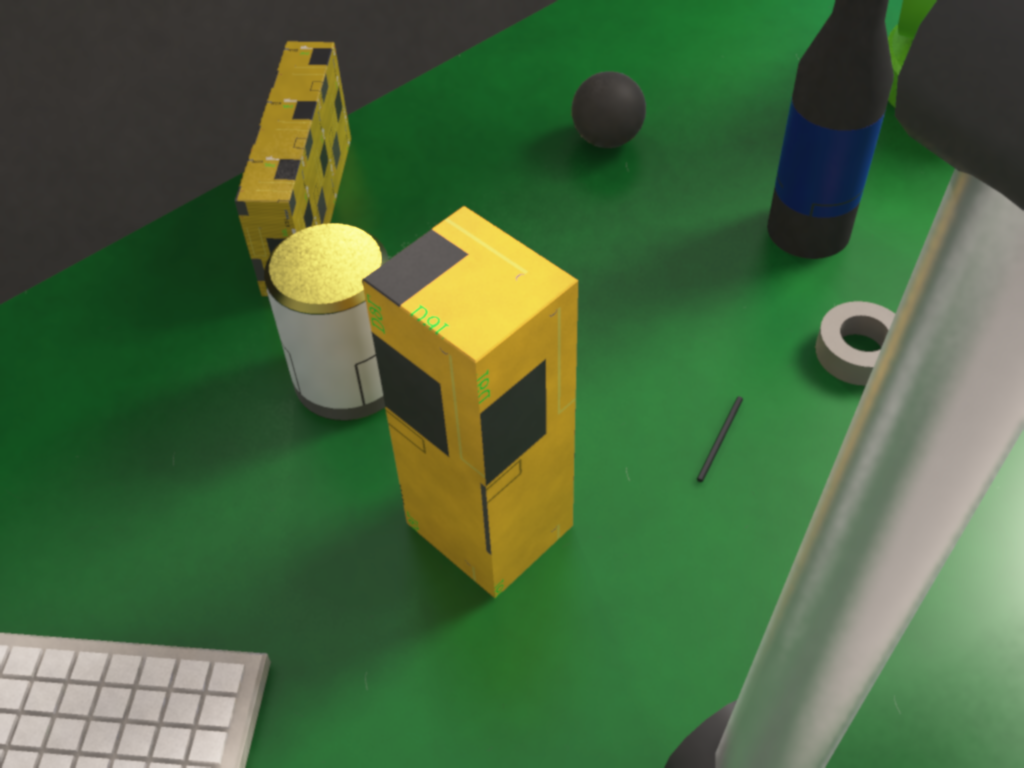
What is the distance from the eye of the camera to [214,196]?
890mm

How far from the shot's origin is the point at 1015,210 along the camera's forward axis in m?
0.24

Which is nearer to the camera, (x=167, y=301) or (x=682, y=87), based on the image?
(x=167, y=301)

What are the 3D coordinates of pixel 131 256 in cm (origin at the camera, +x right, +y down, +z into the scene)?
(-27.9, -9.3, 85.2)

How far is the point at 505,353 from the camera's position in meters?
0.52

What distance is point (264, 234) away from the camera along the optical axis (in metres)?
0.77

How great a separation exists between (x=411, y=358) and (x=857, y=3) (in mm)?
357

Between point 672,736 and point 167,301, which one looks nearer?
point 672,736

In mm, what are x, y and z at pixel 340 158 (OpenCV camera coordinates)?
(-132, -173, 893)

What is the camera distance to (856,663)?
1.212ft

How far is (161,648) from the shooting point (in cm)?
63.9

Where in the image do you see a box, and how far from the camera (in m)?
(479, 393), 0.520 m

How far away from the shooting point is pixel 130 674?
0.63 m

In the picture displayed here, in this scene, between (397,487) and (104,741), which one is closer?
(104,741)

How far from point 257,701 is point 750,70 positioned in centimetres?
64.6

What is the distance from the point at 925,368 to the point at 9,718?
527mm

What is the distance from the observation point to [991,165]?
23.2 centimetres

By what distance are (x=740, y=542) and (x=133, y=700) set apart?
35.1 cm
